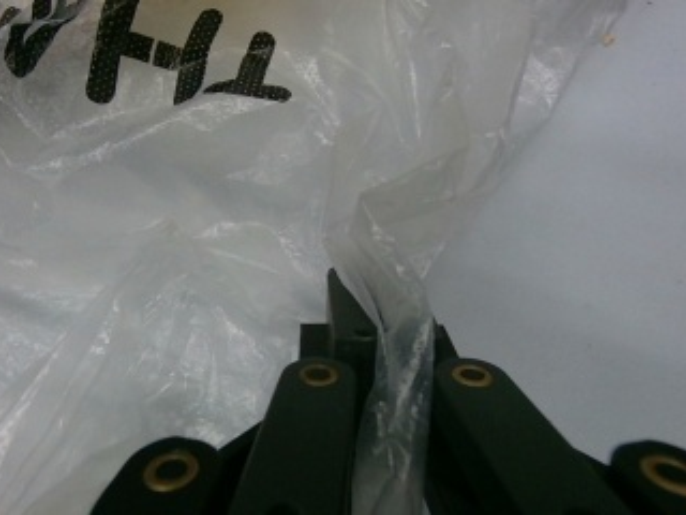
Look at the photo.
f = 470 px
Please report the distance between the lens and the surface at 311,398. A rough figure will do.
7 centimeters.

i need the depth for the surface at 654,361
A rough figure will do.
13 centimeters.

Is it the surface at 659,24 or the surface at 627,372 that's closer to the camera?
The surface at 627,372.

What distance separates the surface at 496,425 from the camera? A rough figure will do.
6 centimeters.

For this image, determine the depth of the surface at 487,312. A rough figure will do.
12 centimeters.

